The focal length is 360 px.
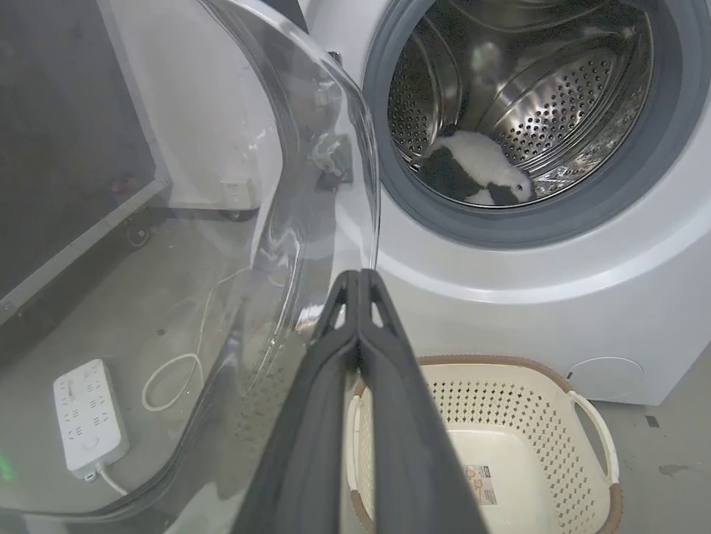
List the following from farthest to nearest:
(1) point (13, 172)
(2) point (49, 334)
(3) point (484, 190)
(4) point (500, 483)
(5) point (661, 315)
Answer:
1. (2) point (49, 334)
2. (1) point (13, 172)
3. (3) point (484, 190)
4. (4) point (500, 483)
5. (5) point (661, 315)

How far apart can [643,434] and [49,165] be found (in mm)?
1274

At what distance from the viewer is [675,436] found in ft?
1.84

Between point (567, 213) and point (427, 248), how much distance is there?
178mm

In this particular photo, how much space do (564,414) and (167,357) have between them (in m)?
0.75

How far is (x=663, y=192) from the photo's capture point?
385 millimetres

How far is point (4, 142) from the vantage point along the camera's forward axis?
26.94 inches

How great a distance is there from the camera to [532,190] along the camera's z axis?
0.61 meters

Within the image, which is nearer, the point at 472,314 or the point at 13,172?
the point at 472,314

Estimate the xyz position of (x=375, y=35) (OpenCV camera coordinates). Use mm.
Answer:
(20, -231, 352)

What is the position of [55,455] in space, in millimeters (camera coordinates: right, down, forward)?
(-526, 331, 626)

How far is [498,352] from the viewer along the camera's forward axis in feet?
1.85

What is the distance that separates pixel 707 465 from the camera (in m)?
0.52

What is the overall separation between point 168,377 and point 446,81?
81.5 cm

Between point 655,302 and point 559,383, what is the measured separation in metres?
0.16

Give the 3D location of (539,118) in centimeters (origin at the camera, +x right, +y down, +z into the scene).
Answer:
(34.1, -27.6, 65.1)

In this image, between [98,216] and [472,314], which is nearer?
[472,314]

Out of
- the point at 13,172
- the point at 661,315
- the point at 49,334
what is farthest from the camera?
the point at 49,334

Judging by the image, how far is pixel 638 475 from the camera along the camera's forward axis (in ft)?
1.72

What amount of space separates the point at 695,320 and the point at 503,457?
0.33 meters

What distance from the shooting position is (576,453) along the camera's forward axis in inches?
17.93

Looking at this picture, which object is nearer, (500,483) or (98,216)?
(500,483)

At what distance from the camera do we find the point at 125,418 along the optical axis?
68.0cm
